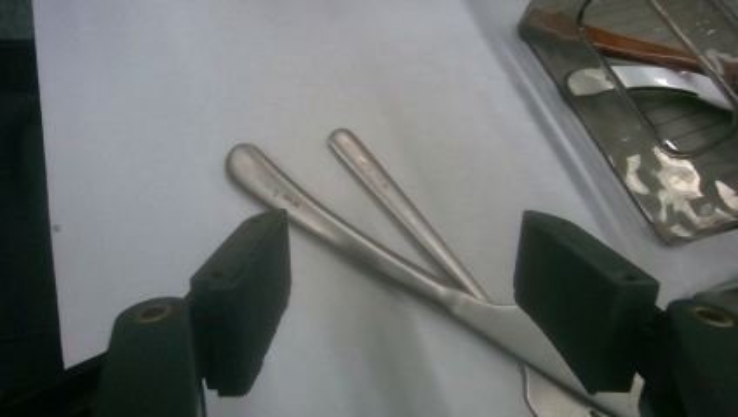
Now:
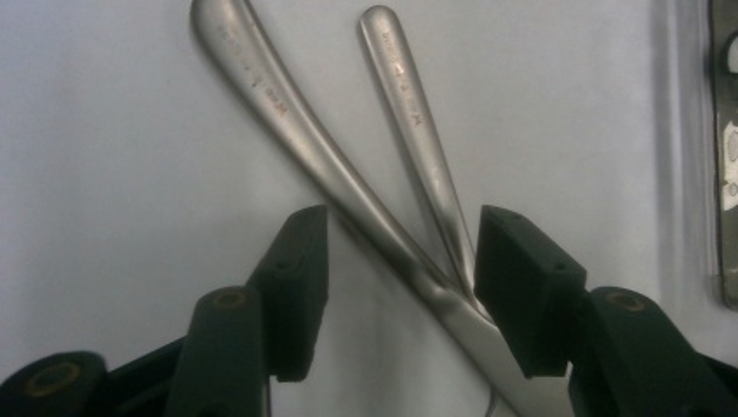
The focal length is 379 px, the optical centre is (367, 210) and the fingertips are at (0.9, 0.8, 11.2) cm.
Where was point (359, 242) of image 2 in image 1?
[369, 274]
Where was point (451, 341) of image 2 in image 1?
[461, 326]
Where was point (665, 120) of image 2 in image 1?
[554, 136]
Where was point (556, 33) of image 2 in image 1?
[455, 109]
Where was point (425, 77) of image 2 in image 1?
[381, 160]
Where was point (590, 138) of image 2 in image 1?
[507, 162]
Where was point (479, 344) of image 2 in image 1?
[487, 323]
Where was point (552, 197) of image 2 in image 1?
[498, 207]
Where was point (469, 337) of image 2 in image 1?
[478, 321]
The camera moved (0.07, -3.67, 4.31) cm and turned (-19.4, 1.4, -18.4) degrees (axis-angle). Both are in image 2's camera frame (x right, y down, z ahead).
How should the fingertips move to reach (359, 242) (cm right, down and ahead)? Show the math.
In image 1: (369, 274)
Lens distortion: small
With the camera's turn undone = (369, 274) rotated by (19.4, -1.4, 18.4) degrees = (360, 142)
Shift in y = 142 − 242 = -100 px
Pixels from centre = 142 − 210 = -68 px
Depth = (focal length × move down − pixels from centre × move ahead) ÷ shift = (379 × (-3.67) − (-68) × 4.31) ÷ (-100) = (-1390.93 − (-293.08)) ÷ (-100) = -1097.85 ÷ (-100) = 11.0 cm
Right of the camera = (x − centre x) × depth ÷ focal length = (359 − 367) × 11.0 ÷ 379 = -0.2 cm
Down from the camera = (y − centre y) × depth ÷ focal length = (242 − 210) × 11.0 ÷ 379 = 0.9 cm
Offset = (right, down, depth) − fingertips = (-0.2, 0.9, 11.0) − (0.9, 0.8, 11.2) = (-1.1, 0.1, -0.2) cm
Is that point where the fingertips would close? yes
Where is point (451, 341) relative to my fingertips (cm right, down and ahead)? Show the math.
In image 1: (461, 326)
Lens distortion: small
With the camera's turn undone = (461, 326) rotated by (19.4, -1.4, 18.4) degrees = (427, 217)
Shift in y = 217 − 341 = -124 px
Pixels from centre = 217 − 210 = 7 px
Depth = (focal length × move down − pixels from centre × move ahead) ÷ shift = (379 × (-3.67) − 7 × 4.31) ÷ (-124) = (-1390.93 − 30.17) ÷ (-124) = -1421.1 ÷ (-124) = 11.5 cm
Right of the camera = (x − centre x) × depth ÷ focal length = (451 − 367) × 11.5 ÷ 379 = 2.5 cm
Down from the camera = (y − centre y) × depth ÷ focal length = (341 − 210) × 11.5 ÷ 379 = 4.0 cm
Offset = (right, down, depth) − fingertips = (2.5, 4.0, 11.5) − (0.9, 0.8, 11.2) = (1.6, 3.2, 0.3) cm
Is that point where the fingertips would close? no
